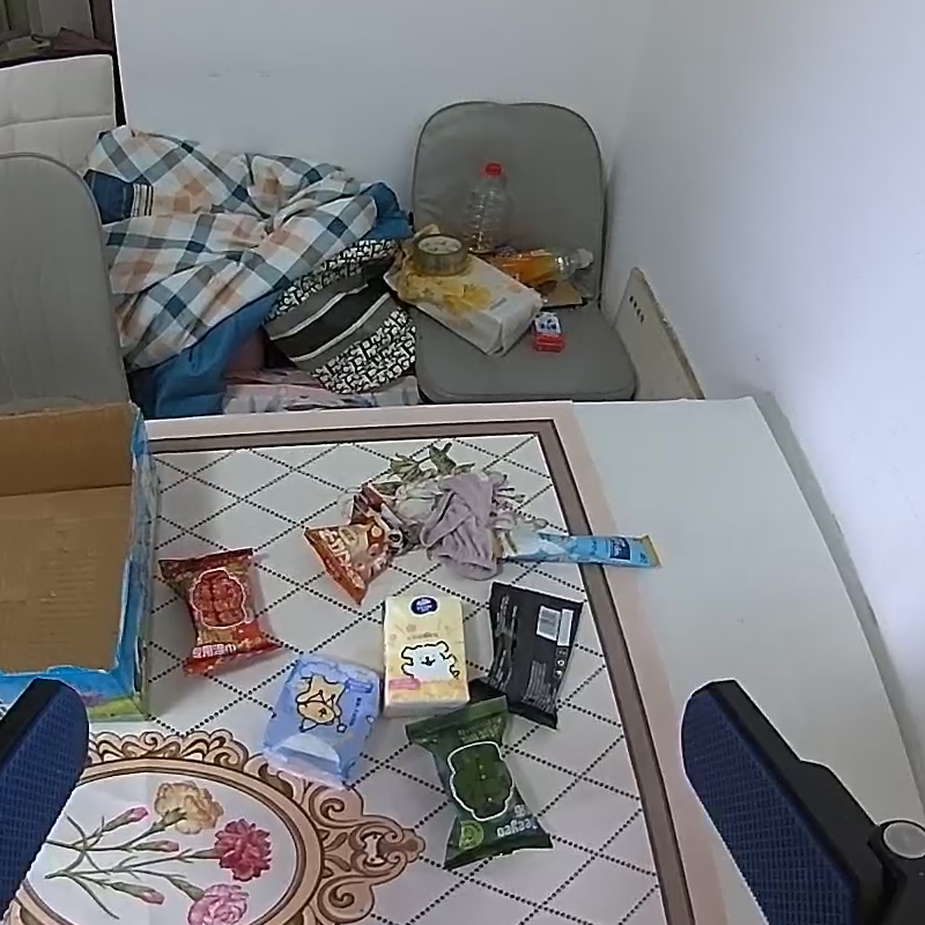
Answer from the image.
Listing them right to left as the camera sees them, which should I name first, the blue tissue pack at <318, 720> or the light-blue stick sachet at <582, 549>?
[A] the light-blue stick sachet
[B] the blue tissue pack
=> [A] the light-blue stick sachet
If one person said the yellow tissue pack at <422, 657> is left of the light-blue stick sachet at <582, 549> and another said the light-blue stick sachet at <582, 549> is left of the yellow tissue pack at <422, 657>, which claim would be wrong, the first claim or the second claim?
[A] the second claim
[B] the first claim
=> [A] the second claim
